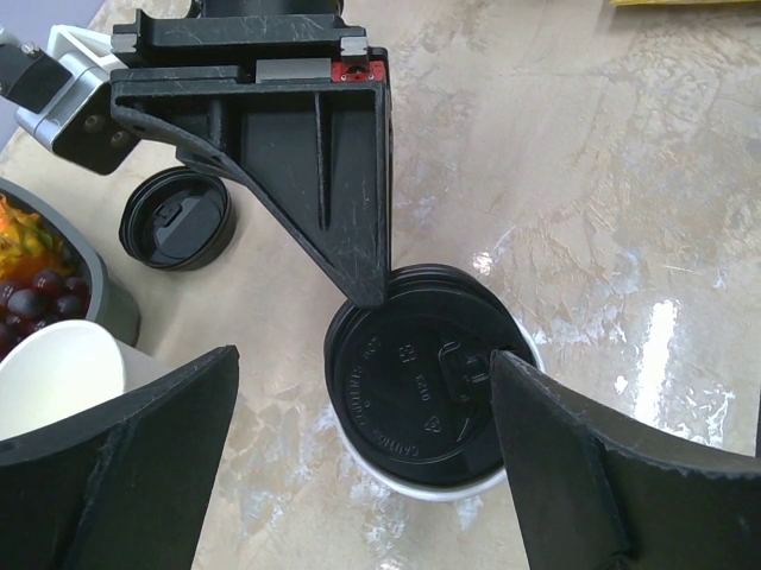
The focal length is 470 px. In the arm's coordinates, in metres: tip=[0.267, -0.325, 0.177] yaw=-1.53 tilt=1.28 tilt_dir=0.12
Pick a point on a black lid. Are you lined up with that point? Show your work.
Black lid: at (406, 361)
Where the gripper would land, going straight down: (396, 394)
Offset right in the picture: about 0.006 m
Offset up in the picture: about 0.013 m
Picture right, in the arm's axes = (cos(yaw), sin(yaw)) = (cos(-1.53), sin(-1.53)) = (0.041, -0.999)
Picture up, in the arm's axes = (-sin(yaw), cos(yaw)) = (0.999, 0.041)
Move = offset right * picture right + offset up * picture up = 0.006 * (0.041, -0.999) + 0.013 * (0.999, 0.041) = (0.013, -0.005) m
Goal = tip + move = (0.267, -0.325) + (0.013, -0.005) = (0.280, -0.330) m
Distance to move = sqrt(0.013^2 + (-0.005)^2) = 0.014 m
Lined up (within 0.02 m)? 0.014 < 0.02, so yes
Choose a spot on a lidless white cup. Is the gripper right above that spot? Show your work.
Lidless white cup: at (69, 367)
Where the gripper would land, going straight down: (396, 394)
Offset right in the picture: about -0.201 m
Offset up in the picture: about 0.031 m
Picture right, in the arm's axes = (cos(yaw), sin(yaw)) = (cos(-1.53), sin(-1.53)) = (0.041, -0.999)
Picture up, in the arm's axes = (-sin(yaw), cos(yaw)) = (0.999, 0.041)
Move = offset right * picture right + offset up * picture up = -0.201 * (0.041, -0.999) + 0.031 * (0.999, 0.041) = (0.023, 0.202) m
Goal = tip + move = (0.267, -0.325) + (0.023, 0.202) = (0.290, -0.123) m
Distance to move = sqrt(0.023^2 + 0.202^2) = 0.203 m
Lined up (within 0.02 m)? 0.203 >= 0.02, so no
